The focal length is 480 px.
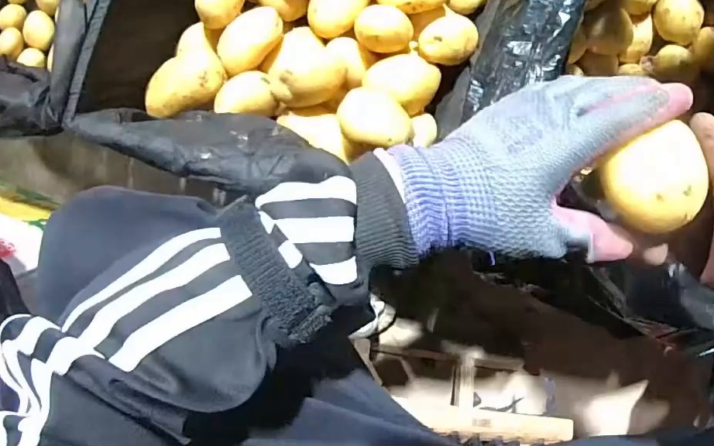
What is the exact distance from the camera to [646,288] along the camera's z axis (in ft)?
1.072

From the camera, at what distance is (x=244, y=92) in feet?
1.652

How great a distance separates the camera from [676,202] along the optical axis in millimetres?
199

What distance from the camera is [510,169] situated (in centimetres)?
21.1

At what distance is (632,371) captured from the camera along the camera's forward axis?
26.09 inches

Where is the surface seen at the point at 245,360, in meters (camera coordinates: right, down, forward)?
(-0.054, 0.063, 0.215)

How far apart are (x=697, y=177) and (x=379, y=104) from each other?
1.088ft

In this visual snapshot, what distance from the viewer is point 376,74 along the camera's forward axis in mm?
517

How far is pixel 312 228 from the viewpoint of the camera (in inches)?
8.15

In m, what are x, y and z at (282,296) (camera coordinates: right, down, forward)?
(-0.035, 0.033, 0.216)

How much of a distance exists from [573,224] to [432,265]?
447 millimetres

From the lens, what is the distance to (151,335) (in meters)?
0.194

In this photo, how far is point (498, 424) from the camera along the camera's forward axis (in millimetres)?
459

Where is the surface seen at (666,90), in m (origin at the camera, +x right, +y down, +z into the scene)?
(0.150, -0.070, 0.197)
